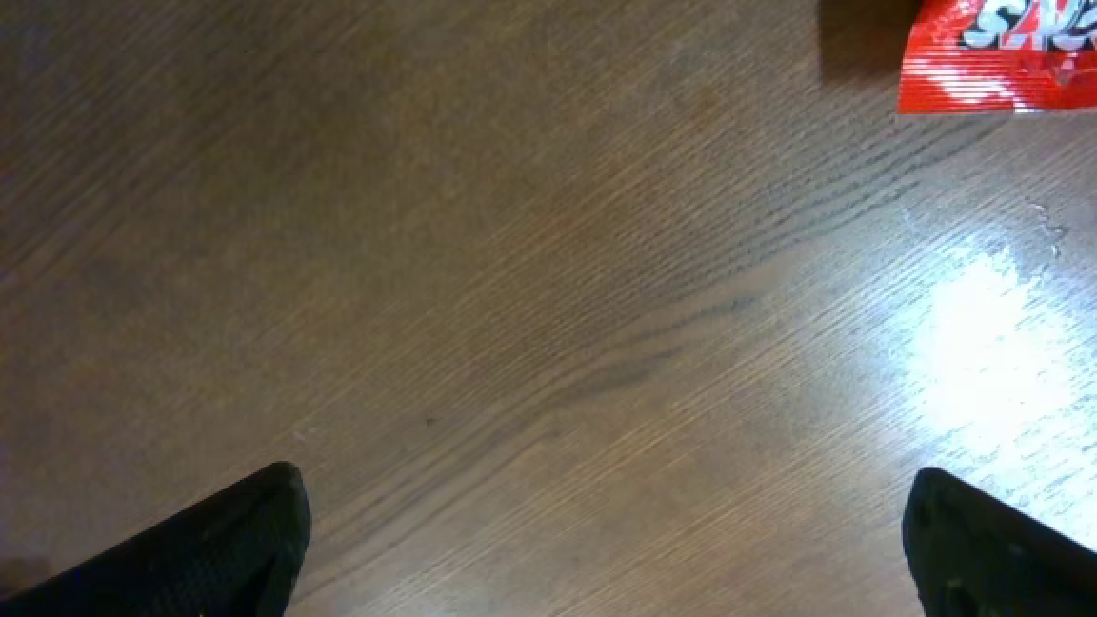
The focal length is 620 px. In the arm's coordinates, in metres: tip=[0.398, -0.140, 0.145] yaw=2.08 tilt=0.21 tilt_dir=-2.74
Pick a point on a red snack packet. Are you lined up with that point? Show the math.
Red snack packet: at (1063, 10)
Where the gripper would land: (597, 277)
Error right in the picture ≈ 0.149 m
Error up in the picture ≈ 0.096 m
Picture right, in the arm's axes = (cos(yaw), sin(yaw)) = (cos(2.08), sin(2.08)) = (-0.487, 0.873)
Picture up, in the arm's axes = (-sin(yaw), cos(yaw)) = (-0.873, -0.487)
Move = error right · picture right + error up · picture up = 0.149 · (-0.487, 0.873) + 0.096 · (-0.873, -0.487) = (-0.156, 0.083) m
New position = tip + move = (0.398, -0.140) + (-0.156, 0.083) = (0.242, -0.057) m
Length of the move = √((-0.156)² + 0.083²) = 0.177 m
Lined up (within 0.02 m)? 0.177 ≥ 0.02, so no
